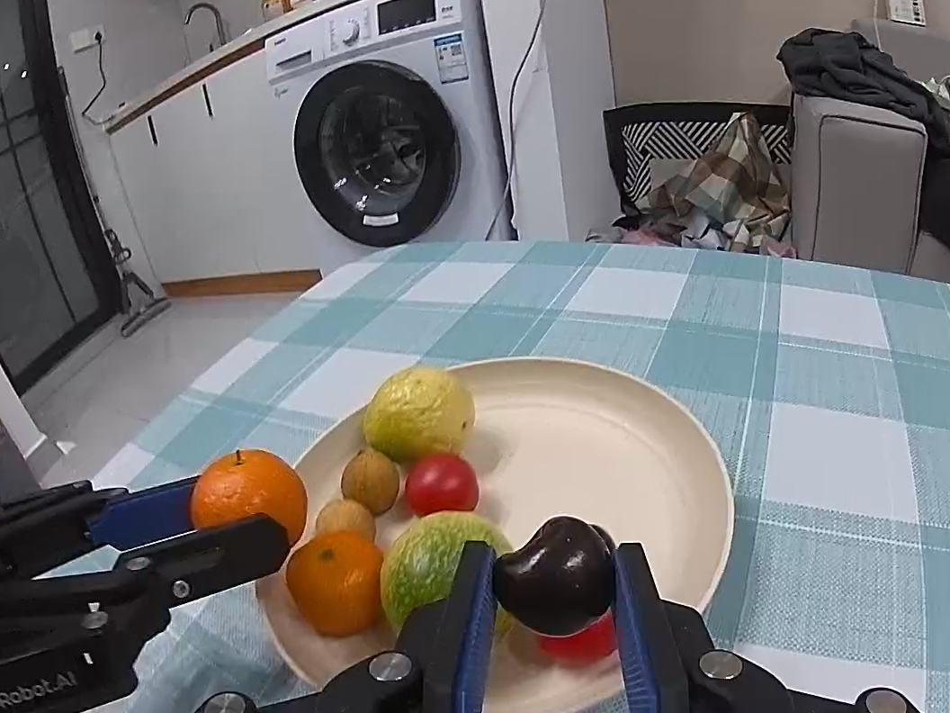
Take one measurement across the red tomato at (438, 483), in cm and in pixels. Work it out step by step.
Physical size ≈ 3.1 cm
Edges: (404, 487), (476, 480)
Size in the image = sqrt((476 - 404)^2 + (487 - 480)^2) = 72 px
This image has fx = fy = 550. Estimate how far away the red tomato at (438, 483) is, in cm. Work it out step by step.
Distance from the camera = focal length * physical size / size in the image = 550 * 3.1 / 72 = 23.7 cm
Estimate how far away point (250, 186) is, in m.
1.44
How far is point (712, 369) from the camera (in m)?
0.31
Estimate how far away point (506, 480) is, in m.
0.26
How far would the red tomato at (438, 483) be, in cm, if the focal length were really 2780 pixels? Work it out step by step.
Distance from the camera = focal length * physical size / size in the image = 2780 * 3.1 / 72 = 119.7 cm
